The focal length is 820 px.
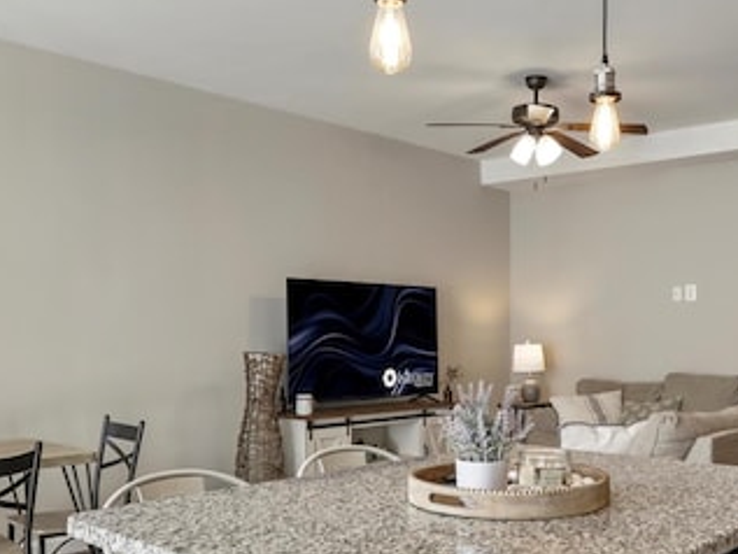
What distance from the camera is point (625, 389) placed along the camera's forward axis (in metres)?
6.47

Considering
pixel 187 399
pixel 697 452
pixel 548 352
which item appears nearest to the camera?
pixel 697 452

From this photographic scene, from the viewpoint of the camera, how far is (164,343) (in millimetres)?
5177

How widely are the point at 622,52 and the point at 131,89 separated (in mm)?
2850

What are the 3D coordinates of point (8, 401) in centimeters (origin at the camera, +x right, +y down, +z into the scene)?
(-185, 66, 453)

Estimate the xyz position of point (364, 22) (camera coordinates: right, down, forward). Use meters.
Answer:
(-0.01, -1.24, 4.13)

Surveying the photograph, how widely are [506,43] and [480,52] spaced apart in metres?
0.19

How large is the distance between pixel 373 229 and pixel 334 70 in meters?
1.70

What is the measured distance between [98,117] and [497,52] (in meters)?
2.30

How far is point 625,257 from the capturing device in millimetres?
6865

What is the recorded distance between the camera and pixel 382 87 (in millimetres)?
5214

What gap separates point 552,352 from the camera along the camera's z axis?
7.33 metres

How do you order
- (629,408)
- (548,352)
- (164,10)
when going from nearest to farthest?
(164,10) < (629,408) < (548,352)

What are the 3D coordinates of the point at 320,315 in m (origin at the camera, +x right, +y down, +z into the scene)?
(-0.32, 0.27, 5.77)

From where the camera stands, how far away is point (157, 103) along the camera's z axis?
5.23m

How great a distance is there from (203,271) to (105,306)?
0.67 meters

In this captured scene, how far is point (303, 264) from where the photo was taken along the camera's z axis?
19.4ft

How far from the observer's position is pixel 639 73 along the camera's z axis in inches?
186

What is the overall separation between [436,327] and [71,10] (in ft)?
12.0

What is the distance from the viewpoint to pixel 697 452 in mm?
3187

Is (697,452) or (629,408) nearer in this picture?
(697,452)

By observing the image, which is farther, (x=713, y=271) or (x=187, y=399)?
(x=713, y=271)
